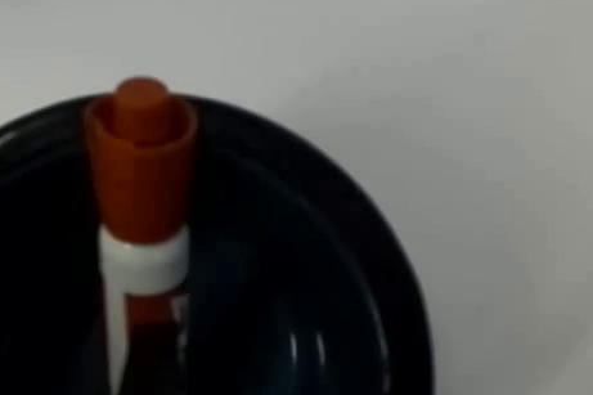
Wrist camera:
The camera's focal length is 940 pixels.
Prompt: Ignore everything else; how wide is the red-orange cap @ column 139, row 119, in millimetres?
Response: 17

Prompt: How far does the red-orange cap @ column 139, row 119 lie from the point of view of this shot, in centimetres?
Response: 15

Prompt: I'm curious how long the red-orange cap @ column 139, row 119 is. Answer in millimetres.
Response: 29

